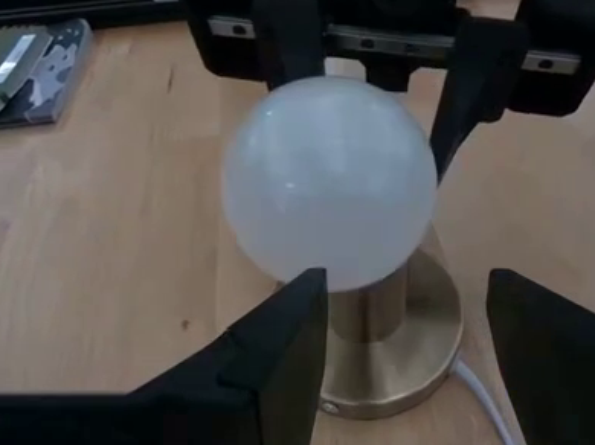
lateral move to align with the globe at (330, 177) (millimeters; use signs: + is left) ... +19
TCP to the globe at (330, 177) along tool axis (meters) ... 0.03
